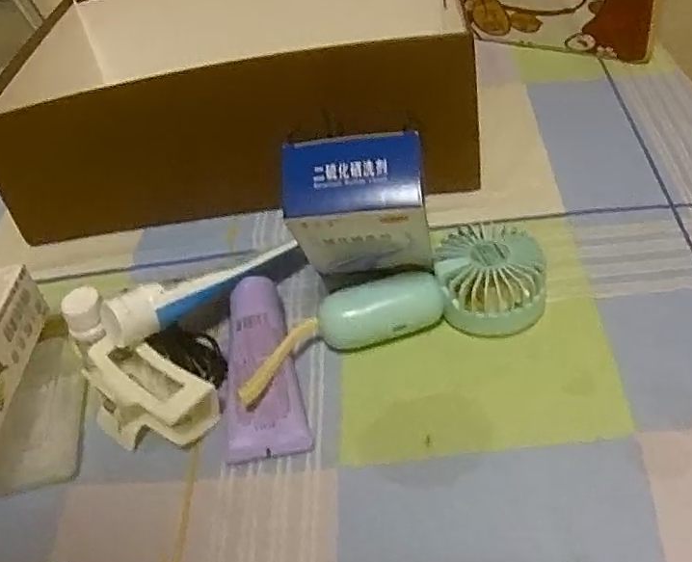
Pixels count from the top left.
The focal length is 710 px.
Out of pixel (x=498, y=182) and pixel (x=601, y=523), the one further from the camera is pixel (x=498, y=182).
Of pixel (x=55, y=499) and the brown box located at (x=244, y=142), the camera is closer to pixel (x=55, y=499).
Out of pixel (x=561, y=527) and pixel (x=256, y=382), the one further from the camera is pixel (x=256, y=382).
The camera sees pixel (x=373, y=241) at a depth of 0.354 meters.
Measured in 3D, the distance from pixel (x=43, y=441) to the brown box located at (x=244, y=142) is 0.223 meters.
